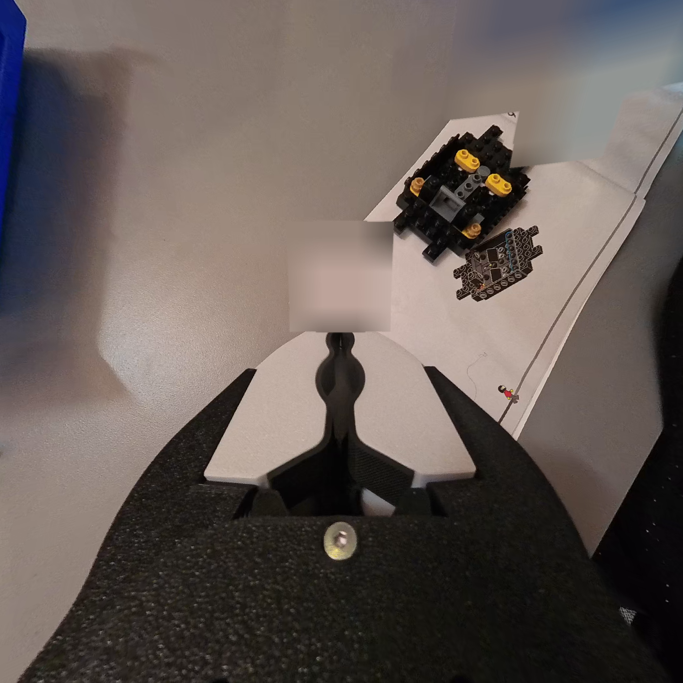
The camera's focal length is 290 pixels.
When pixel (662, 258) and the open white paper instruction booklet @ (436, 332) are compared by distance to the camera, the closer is the open white paper instruction booklet @ (436, 332).
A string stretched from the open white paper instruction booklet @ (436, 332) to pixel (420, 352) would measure 1.4 cm.
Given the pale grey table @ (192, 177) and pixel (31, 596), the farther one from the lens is the pale grey table @ (192, 177).
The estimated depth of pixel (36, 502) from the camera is 11.8 cm.
